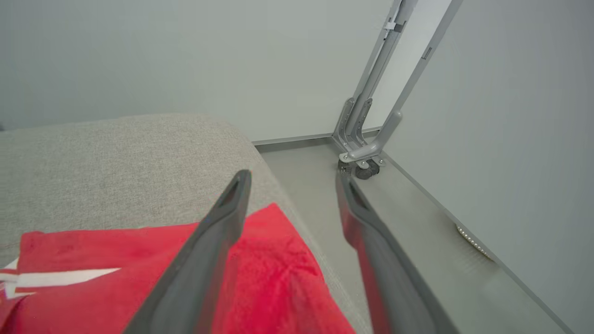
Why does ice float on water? Ice floats because it is less dense than liquid water.
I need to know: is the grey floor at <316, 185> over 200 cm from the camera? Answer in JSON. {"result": false}
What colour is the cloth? Red with white stripes
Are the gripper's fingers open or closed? The gripper's fingers are open.
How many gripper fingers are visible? Two
